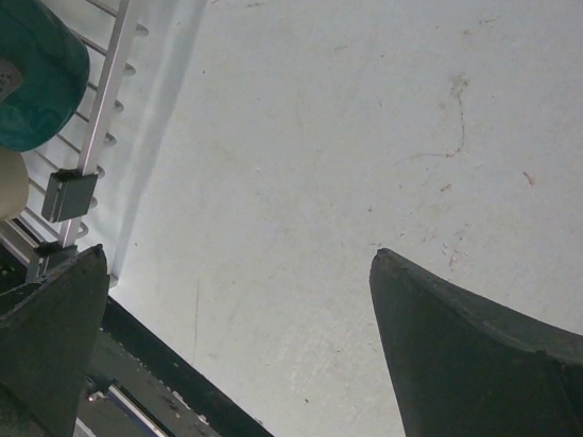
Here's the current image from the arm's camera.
Report the point-to-point distance between the spot at x=324, y=13 and the spot at x=452, y=349. Measure in cm. No need to be exact.
21 centimeters
Order the spot at x=324, y=13 and the spot at x=191, y=71 by distance to the camera: which is closest?
the spot at x=324, y=13
Please compute the straight-line distance between the spot at x=38, y=10 and the spot at x=398, y=213. Measure in cm. No need to be exact.
22 centimeters
Is the separation between the spot at x=452, y=349 and the camera under 23 centimeters?
yes
